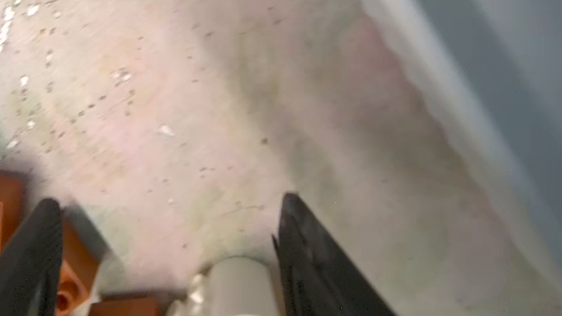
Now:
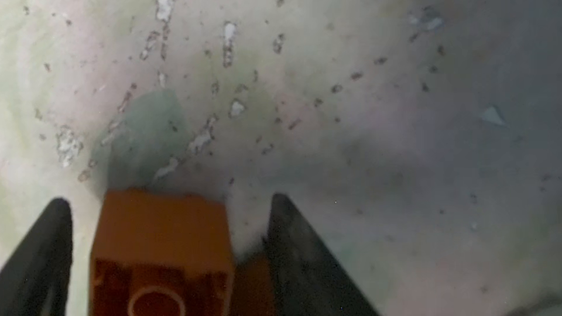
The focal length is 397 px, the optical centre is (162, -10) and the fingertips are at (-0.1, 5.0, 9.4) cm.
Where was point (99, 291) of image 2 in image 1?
out of view
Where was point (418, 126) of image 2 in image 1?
[127, 136]
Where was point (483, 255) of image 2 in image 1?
[179, 221]
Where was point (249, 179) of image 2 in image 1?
[40, 168]
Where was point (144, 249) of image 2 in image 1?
out of view
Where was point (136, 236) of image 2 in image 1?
out of view
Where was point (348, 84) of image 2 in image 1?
[87, 111]
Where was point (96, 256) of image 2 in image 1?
out of view
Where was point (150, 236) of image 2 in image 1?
out of view
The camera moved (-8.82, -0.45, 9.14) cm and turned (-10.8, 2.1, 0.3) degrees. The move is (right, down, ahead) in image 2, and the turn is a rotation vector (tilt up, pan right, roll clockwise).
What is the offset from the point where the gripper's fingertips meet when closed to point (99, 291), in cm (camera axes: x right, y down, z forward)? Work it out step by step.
In image 1: out of view, so can't triangulate
Depth ≈ 8.9 cm
Right of the camera ≈ -1.4 cm
Down from the camera ≈ 6.3 cm
From the fingertips = (right, down, depth) − fingertips = (-1.4, 6.3, 8.9) − (-0.1, 5.0, 9.4) = (-1.3, 1.3, -0.5) cm
Between the fingers? yes
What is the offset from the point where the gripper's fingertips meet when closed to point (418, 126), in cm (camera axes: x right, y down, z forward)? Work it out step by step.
In image 1: (127, 136)
Lens distortion: small
With the camera's turn undone = (127, 136) rotated by (10.8, -2.1, -0.3) degrees = (115, 56)
Shift in x = 115 − 418 = -303 px
Pixels from centre = 115 − 162 = -47 px
Depth = (focal length × move right − pixels from centre × move ahead) ÷ shift = (397 × (-8.82) − (-47) × 9.14) ÷ (-303) = (-3501.54 − (-429.58)) ÷ (-303) = -3071.96 ÷ (-303) = 10.1 cm
Right of the camera ≈ 6.5 cm
Down from the camera ≈ 3.2 cm
From the fingertips = (right, down, depth) − fingertips = (6.5, 3.2, 10.1) − (-0.1, 5.0, 9.4) = (6.6, -1.8, 0.7) cm
Between the fingers? no
